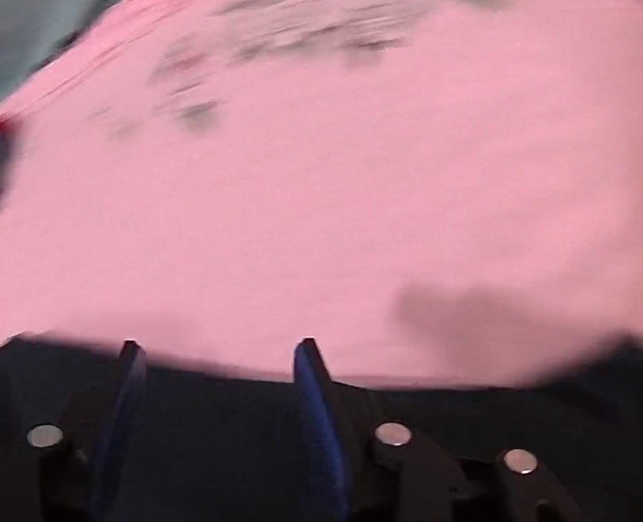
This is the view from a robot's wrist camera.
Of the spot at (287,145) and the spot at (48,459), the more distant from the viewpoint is the spot at (287,145).
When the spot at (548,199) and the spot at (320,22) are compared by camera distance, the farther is the spot at (320,22).
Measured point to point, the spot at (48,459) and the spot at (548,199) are twenty-five centimetres apart.
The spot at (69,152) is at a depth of forty-six centimetres.
